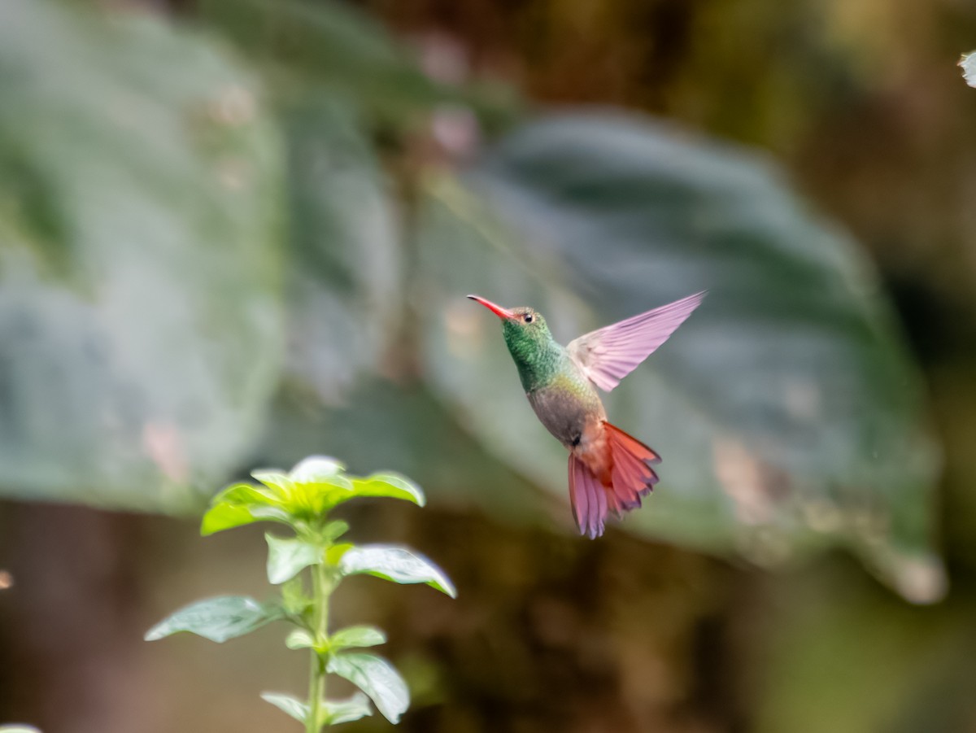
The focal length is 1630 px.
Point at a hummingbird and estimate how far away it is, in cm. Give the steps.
Position in the image: (581, 404)
Edges: (581, 336), (602, 533)
Apparent size = √((602 − 581)² + (533 − 336)²) = 198 px
True size ≈ 7.0 cm
Depth = focal length × true size / apparent size = 1630 × 7.0 / 198 = 57.6 cm
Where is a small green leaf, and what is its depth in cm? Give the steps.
Position in the image: (216, 619)
Edges: (145, 633), (279, 609)
Apparent size = √((279 − 145)² + (633 − 609)²) = 136 px
True size ≈ 4.8 cm
Depth = focal length × true size / apparent size = 1630 × 4.8 / 136 = 57.5 cm
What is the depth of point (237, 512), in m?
0.580
